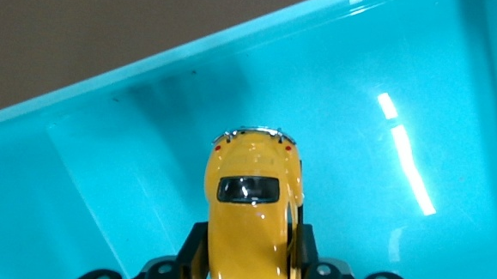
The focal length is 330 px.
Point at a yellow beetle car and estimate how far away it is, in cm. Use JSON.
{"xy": [252, 181], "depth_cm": 14.5}
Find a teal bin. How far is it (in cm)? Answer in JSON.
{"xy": [405, 78], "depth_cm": 21.7}
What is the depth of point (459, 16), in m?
0.21
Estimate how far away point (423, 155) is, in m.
0.23
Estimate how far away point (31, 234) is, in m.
0.20
